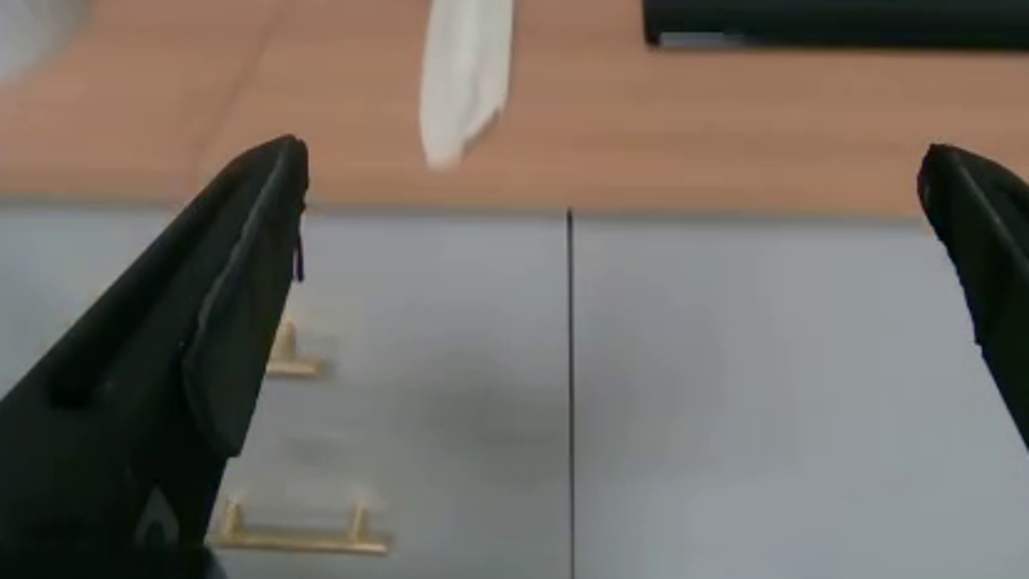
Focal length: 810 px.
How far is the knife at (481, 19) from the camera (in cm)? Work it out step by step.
Real span ≈ 4.0 cm
Edges: (428, 15), (512, 22)
Span in the image = sqrt((512 - 428)^2 + (22 - 15)^2) = 84 px
Distance from the camera = focal length * real span / span in the image = 810 * 4.0 / 84 = 38.6 cm
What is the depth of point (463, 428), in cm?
47.5
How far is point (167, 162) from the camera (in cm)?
33.3
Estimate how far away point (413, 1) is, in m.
0.42
